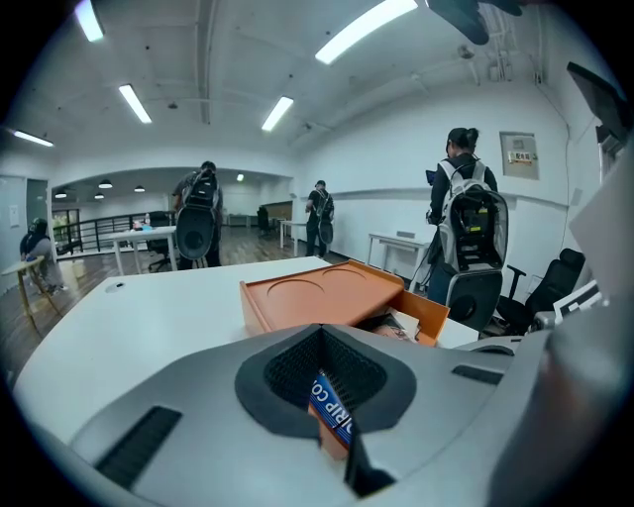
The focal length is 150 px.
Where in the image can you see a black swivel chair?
(555,287)

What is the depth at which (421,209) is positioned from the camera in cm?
191.8

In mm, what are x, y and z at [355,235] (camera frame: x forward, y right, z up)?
(3055, 733, 329)

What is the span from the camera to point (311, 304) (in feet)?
0.61

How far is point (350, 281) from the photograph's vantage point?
0.854 feet

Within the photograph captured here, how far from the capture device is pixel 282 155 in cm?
407.1

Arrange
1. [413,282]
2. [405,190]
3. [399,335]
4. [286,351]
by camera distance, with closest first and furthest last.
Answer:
[286,351], [399,335], [413,282], [405,190]

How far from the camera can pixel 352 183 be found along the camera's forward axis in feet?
9.52

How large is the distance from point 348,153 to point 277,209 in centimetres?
308.7

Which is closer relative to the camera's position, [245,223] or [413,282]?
[413,282]

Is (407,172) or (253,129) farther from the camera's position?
(253,129)

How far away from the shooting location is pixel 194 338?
175mm

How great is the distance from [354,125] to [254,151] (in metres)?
2.79

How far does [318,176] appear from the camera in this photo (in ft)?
12.24

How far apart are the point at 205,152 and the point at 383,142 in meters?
4.24

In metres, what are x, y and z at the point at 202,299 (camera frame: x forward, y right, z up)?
(0.275, -0.261, -0.109)

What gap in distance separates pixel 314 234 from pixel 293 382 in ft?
8.64

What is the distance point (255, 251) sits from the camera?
343.2cm
